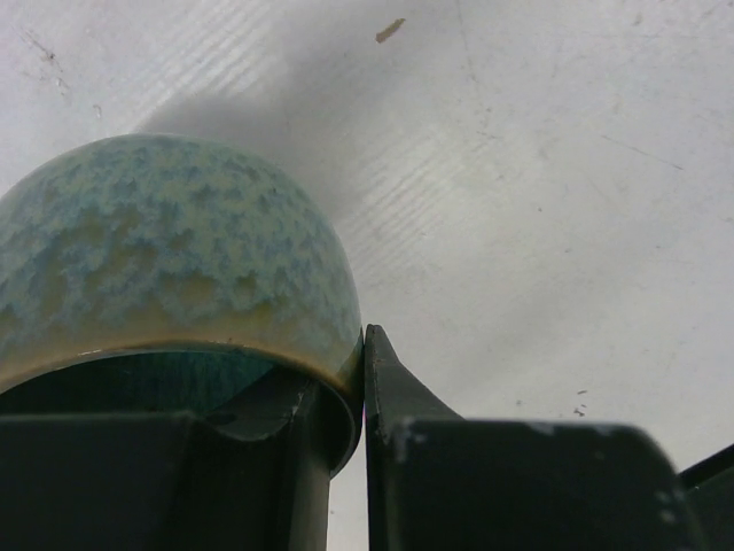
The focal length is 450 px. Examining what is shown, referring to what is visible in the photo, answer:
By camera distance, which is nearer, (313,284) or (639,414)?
(313,284)

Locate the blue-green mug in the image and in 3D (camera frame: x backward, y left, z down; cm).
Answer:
(161, 253), at (-8.3, 3.8, -0.5)

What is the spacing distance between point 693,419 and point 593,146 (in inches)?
8.16

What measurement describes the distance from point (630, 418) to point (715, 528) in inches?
6.23

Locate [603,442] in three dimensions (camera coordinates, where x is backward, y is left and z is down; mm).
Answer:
(-32, -17, 12)

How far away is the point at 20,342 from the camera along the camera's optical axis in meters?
0.07

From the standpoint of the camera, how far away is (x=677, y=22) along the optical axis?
0.586 ft

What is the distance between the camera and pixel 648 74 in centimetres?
18.6

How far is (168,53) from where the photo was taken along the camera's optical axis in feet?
0.54

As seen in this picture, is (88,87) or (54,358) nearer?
(54,358)

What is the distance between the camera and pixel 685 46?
0.601 ft

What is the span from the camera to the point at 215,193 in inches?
3.80

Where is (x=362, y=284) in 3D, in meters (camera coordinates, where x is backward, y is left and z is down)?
(-0.216, 0.001, 0.002)

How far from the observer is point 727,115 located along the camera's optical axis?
198 millimetres

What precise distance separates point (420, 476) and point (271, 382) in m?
0.07

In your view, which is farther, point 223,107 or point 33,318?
point 223,107

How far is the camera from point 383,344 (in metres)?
0.12

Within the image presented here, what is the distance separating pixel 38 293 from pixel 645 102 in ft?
0.74
